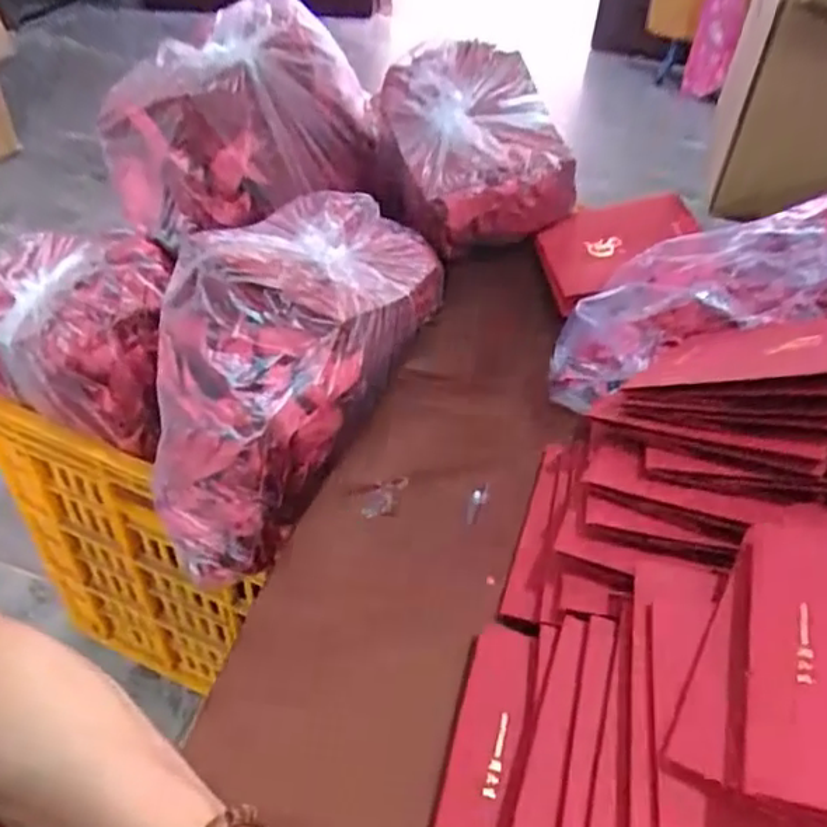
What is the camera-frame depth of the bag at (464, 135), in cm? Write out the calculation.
Edges: (451, 40), (451, 259)
Real size across the view ~ 20.1 cm
Size in pixels = 259 - 40 = 219 px
Focal length ~ 790 px
Distance from the camera = focal length * real size / size in pixels = 790 * 20.1 / 219 = 72.5 cm
